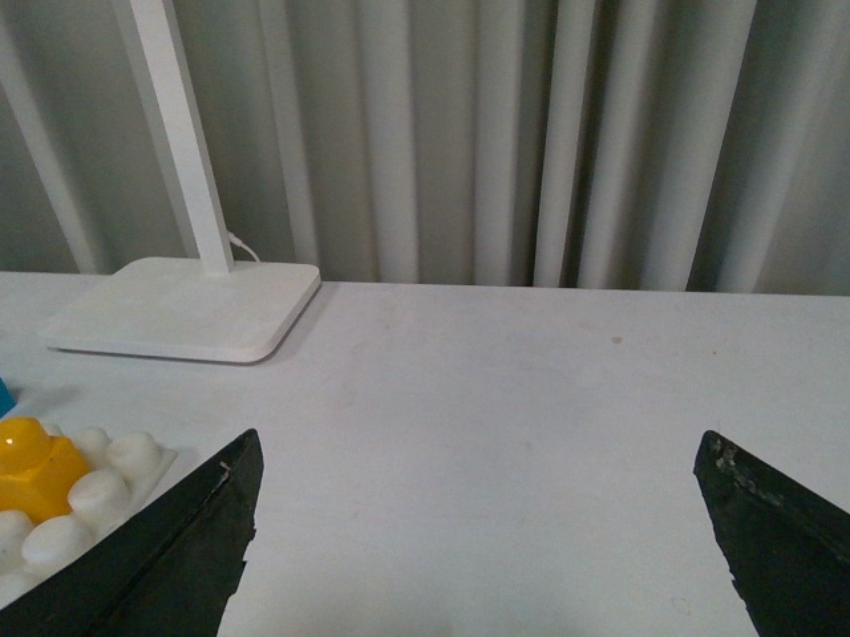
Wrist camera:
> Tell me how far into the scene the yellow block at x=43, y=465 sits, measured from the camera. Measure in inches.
10.2 inches
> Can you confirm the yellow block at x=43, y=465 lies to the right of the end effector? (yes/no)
no
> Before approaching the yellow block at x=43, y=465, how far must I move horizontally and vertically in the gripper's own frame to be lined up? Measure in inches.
left by 7.8 inches / down by 4.7 inches
